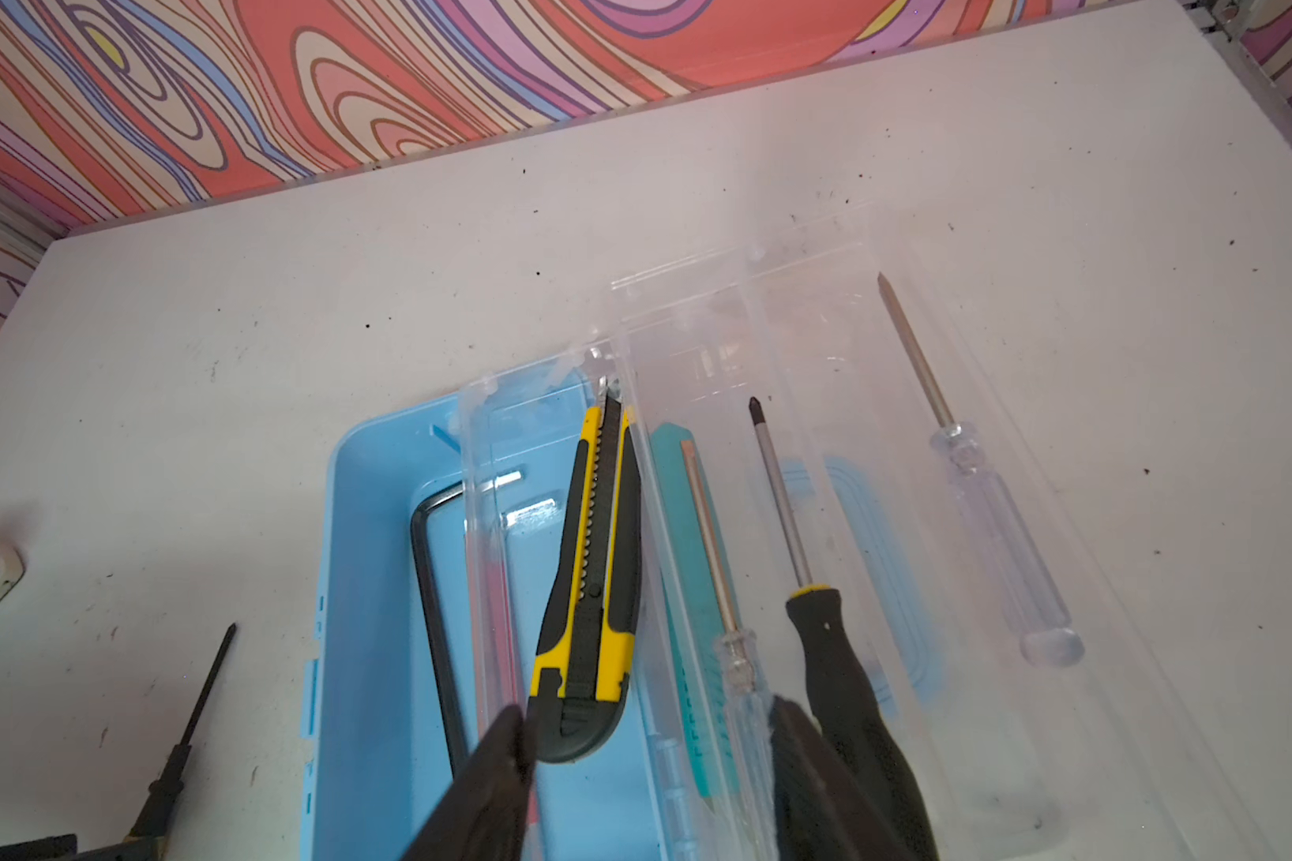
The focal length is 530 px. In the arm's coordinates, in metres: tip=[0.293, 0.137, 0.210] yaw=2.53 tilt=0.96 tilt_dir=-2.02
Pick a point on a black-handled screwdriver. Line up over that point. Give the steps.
Black-handled screwdriver: at (840, 696)
Going straight down, the gripper lands at: (702, 727)
Error right in the image ≈ 0.045 m
Error up in the image ≈ 0.007 m
Image right, in the arm's axes = (cos(yaw), sin(yaw)) = (cos(2.53), sin(2.53)) = (-0.819, 0.574)
Image up, in the arm's axes = (-sin(yaw), cos(yaw)) = (-0.574, -0.819)
Move = error right × image right + error up × image up = 0.045 × (-0.819, 0.574) + 0.007 × (-0.574, -0.819) = (-0.041, 0.020) m
Goal = tip + move = (0.293, 0.137) + (-0.041, 0.020) = (0.252, 0.157) m
Length of the move = √((-0.041)² + 0.020²) = 0.046 m
Lined up already (within 0.02 m)? 0.046 ≥ 0.02, so no
